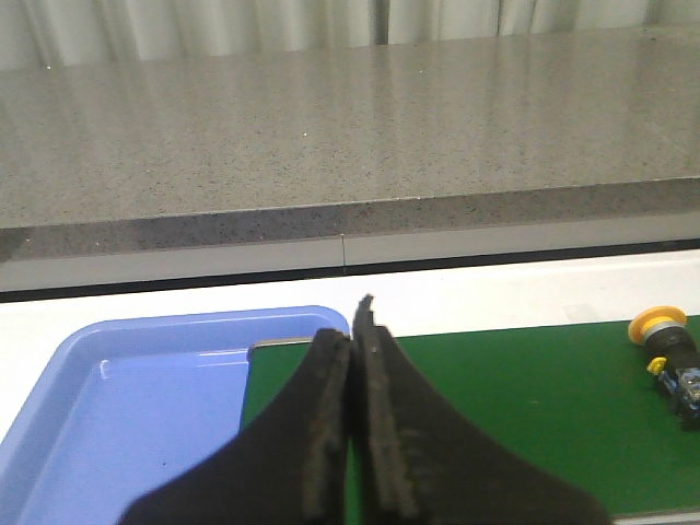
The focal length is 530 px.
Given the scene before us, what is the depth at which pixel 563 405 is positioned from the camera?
0.360 m

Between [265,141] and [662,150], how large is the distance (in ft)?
1.549

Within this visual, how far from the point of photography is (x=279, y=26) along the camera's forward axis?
3.452 ft

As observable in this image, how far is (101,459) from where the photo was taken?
42.2 cm

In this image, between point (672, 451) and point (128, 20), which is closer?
point (672, 451)

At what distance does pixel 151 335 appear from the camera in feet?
1.659

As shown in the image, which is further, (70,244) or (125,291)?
(125,291)

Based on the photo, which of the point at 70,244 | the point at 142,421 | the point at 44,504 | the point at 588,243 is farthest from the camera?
the point at 588,243

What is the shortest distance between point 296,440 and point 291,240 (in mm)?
511

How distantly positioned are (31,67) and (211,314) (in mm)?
874

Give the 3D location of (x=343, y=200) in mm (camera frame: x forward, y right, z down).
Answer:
(561, -7, -39)

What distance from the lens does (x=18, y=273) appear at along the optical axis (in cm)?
58.9

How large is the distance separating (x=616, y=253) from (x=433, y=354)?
12.72 inches

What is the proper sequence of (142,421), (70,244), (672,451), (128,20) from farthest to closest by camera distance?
(128,20)
(70,244)
(142,421)
(672,451)

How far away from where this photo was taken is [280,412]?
0.260ft

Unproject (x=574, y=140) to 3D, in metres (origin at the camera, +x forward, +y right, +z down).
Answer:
(0.649, 0.269, -0.117)

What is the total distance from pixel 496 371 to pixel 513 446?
0.203 ft

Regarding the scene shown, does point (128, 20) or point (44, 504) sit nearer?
point (44, 504)

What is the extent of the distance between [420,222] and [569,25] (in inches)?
29.26

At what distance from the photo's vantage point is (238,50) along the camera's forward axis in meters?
1.084

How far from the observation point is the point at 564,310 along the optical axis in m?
0.540

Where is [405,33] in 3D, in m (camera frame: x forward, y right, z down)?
(1.056, 0.106, -0.401)

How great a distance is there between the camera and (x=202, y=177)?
2.038 feet
